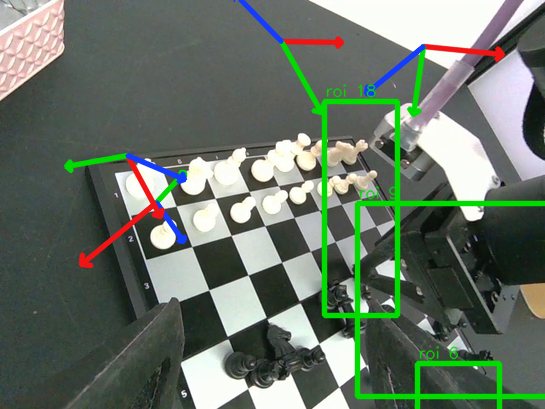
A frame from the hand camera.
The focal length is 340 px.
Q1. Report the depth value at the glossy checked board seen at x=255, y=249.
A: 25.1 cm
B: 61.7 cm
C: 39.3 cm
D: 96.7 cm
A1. A

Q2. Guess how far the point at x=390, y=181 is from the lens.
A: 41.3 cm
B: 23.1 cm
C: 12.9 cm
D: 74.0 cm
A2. A

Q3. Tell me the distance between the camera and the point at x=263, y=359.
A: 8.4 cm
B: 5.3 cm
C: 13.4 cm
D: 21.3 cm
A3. D

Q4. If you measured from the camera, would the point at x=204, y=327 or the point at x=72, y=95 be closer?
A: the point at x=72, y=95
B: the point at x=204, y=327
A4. B

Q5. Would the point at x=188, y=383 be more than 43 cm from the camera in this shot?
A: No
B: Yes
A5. A

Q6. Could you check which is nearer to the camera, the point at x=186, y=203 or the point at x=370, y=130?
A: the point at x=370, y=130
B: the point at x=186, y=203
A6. B

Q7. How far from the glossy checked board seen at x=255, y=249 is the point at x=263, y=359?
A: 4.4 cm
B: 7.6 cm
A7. B

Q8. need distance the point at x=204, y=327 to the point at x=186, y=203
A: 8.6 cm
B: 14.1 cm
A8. A

